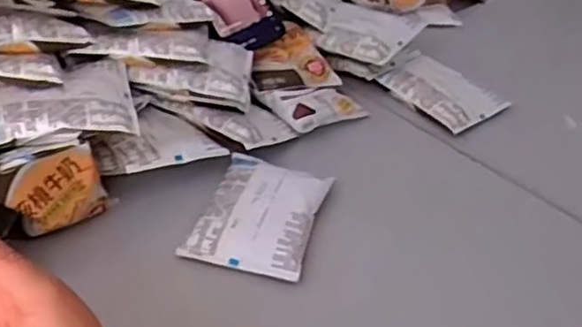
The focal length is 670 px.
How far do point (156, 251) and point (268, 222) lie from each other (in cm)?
9.3

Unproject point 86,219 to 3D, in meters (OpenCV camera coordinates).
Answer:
(-0.172, 0.047, 0.562)

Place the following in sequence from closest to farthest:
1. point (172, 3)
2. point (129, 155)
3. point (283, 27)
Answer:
point (129, 155) → point (172, 3) → point (283, 27)

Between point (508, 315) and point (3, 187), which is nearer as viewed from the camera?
point (3, 187)

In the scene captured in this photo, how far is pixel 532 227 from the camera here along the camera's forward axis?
61.9 cm

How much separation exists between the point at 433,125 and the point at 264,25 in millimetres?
209

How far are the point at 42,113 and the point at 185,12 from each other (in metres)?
0.190

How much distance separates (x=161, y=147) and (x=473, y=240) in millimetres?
310

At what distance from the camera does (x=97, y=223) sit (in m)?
0.564

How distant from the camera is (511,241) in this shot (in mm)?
632

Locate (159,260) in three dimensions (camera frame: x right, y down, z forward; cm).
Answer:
(-10.6, 7.8, 53.6)

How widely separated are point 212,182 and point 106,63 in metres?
0.140

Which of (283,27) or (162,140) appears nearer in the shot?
(162,140)

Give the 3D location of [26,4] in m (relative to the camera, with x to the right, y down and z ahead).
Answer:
(-0.225, -0.135, 0.562)

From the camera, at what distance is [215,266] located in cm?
52.9

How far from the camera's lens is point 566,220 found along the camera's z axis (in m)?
0.600

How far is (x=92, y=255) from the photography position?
21.40 inches

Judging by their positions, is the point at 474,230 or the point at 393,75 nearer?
the point at 474,230

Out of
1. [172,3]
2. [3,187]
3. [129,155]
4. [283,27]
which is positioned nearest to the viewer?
[3,187]

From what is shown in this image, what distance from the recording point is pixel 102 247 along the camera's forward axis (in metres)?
0.545

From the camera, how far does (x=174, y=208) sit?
574 millimetres

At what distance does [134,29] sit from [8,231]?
0.206m

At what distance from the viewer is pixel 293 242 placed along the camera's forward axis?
53.3cm
